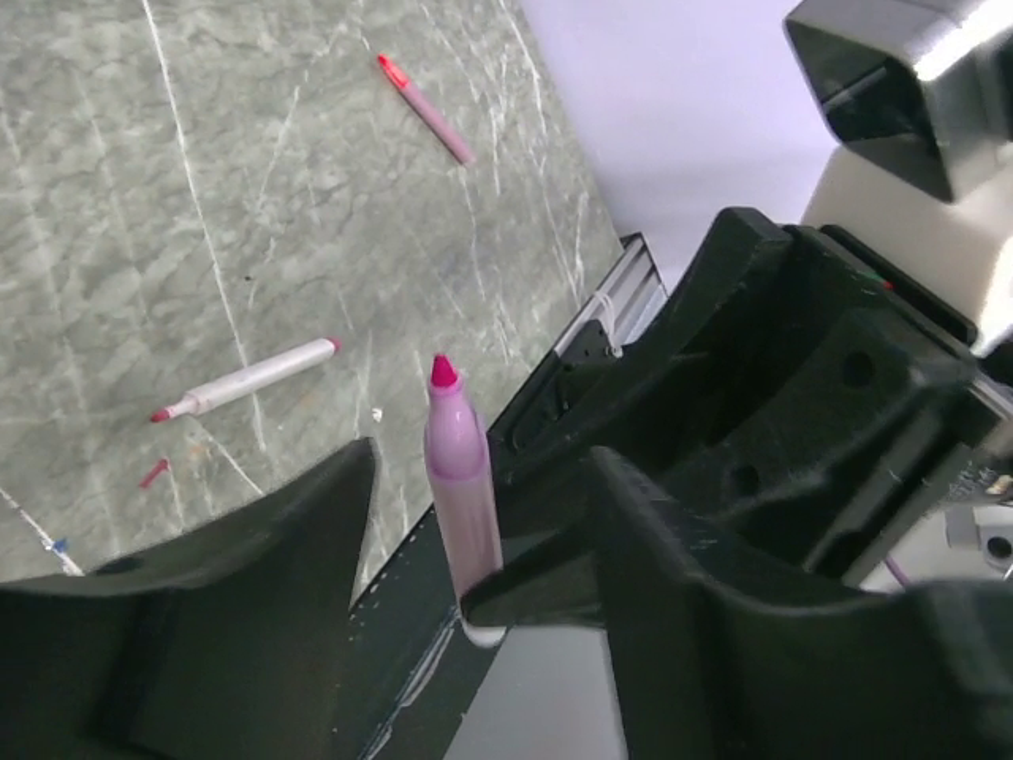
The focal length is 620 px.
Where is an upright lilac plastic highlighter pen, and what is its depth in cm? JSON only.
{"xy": [459, 475], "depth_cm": 13.0}
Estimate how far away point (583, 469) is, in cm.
17.7
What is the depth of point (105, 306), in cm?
27.6
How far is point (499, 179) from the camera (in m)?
0.54
